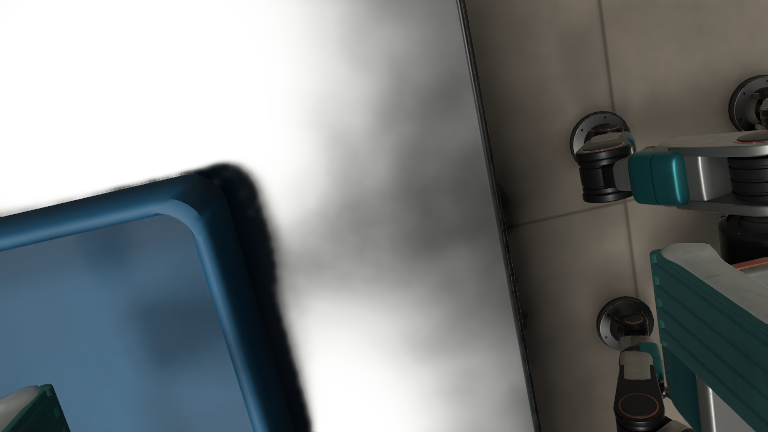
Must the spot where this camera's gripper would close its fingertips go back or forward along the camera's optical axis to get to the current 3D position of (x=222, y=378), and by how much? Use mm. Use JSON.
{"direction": "forward", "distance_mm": 48}

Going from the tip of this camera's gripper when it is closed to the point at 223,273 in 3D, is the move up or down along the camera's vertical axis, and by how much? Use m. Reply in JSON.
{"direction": "up", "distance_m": 0.020}

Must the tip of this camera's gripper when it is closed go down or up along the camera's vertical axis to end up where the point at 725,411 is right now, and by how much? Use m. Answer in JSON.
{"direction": "down", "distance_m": 0.142}

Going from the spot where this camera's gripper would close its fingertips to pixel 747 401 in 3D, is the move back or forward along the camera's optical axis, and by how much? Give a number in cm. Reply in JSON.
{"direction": "back", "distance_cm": 3.7}

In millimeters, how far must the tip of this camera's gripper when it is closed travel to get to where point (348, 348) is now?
52

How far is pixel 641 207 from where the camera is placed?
1160 millimetres

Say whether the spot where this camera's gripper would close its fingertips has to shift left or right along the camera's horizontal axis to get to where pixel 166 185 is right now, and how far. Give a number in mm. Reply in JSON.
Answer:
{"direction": "left", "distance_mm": 53}

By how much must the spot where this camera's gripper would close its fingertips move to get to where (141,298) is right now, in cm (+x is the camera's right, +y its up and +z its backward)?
(-6.7, 1.0, -4.0)

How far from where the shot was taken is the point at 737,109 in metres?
1.103

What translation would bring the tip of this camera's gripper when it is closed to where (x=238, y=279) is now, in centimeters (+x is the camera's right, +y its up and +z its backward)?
(-3.4, 1.7, -2.5)

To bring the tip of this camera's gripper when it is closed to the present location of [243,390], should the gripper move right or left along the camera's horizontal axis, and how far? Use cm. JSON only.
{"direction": "left", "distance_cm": 3.1}

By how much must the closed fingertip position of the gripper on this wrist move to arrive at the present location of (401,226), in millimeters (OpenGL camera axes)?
(11, 32, -42)

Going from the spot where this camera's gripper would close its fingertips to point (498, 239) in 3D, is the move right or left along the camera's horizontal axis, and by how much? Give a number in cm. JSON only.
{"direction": "right", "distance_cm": 4.1}

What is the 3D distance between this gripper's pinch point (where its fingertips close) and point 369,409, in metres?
0.064

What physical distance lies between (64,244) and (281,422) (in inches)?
3.23

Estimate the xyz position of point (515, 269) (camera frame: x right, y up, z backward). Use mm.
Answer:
(223, -91, -1179)

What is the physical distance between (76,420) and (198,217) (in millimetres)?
93

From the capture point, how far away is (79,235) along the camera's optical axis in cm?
20.2

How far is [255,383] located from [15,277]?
0.266 feet

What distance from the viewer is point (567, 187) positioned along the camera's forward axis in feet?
3.757
